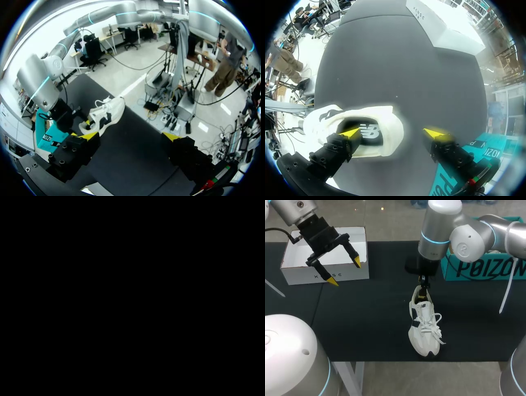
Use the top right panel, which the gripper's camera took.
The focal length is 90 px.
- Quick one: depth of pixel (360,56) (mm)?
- Pixel (360,56) sits 219 millimetres from the camera.
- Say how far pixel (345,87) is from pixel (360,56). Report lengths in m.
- Measured point to point, pixel (345,87) and pixel (360,56) are 0.098 metres apart.
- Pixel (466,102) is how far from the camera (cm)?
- From where the picture was taken, pixel (466,102) is about 21.2 centimetres away.
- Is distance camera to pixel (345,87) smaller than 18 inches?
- yep
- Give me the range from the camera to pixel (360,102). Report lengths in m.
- In camera coordinates, pixel (360,102) has a depth of 0.204 metres.
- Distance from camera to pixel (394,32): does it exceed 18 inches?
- nope
